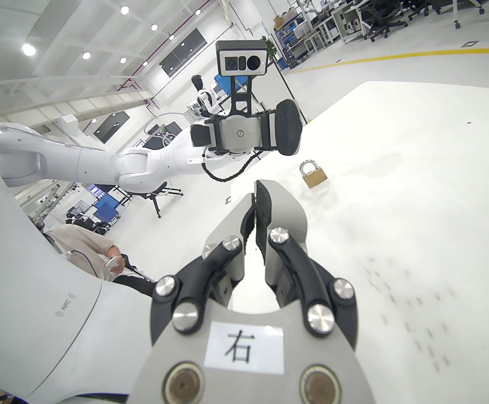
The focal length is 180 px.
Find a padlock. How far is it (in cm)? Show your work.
Position in the image: (314, 177)
Edge pixels: (303, 177), (320, 167)
Apparent size = sqrt((320 - 303)**2 + (177 - 167)**2) = 20 px
Real size ~ 4.0 cm
Depth = focal length * real size / apparent size = 180 * 4.0 / 20 = 36.0 cm
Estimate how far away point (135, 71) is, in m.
5.375
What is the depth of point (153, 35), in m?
4.768
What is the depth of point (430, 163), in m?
0.264
